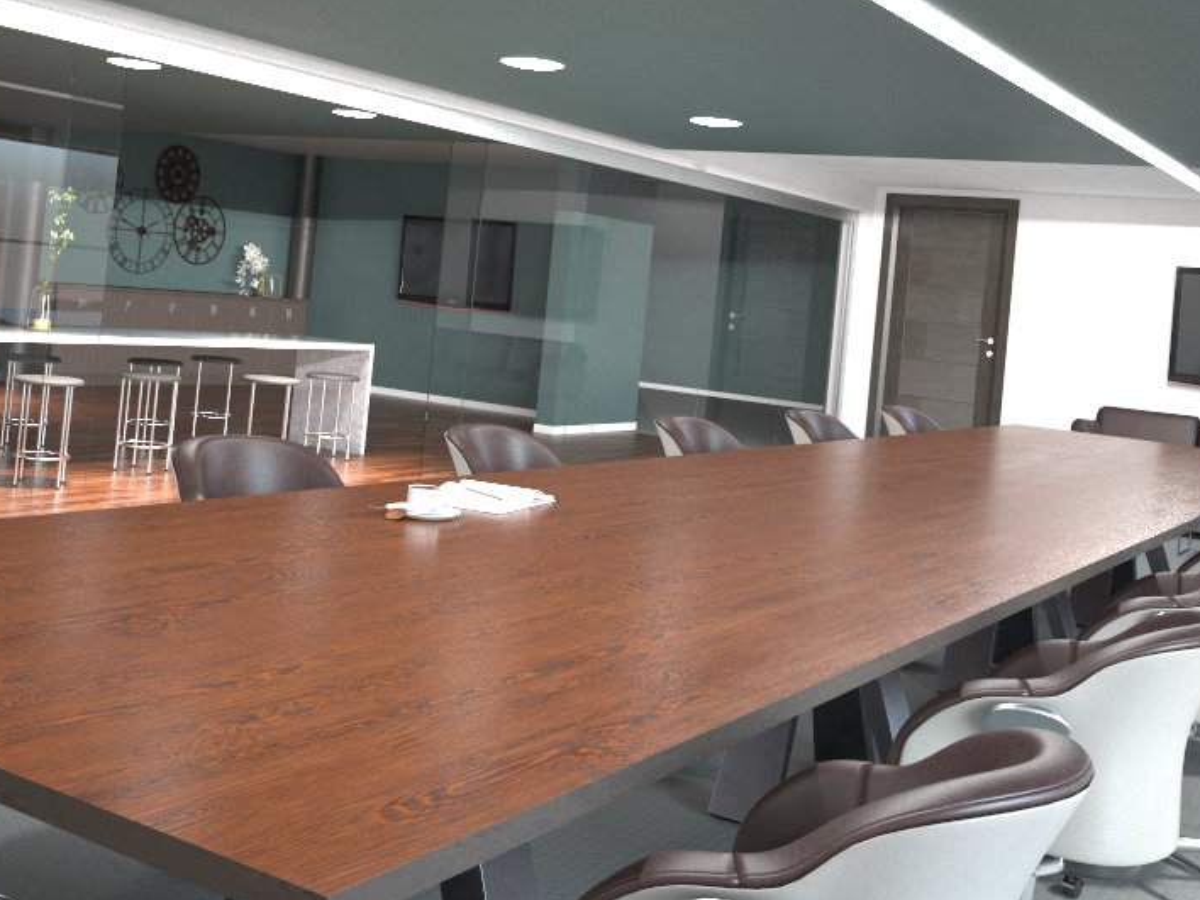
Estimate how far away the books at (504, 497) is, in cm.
319.2
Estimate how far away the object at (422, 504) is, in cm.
291.8
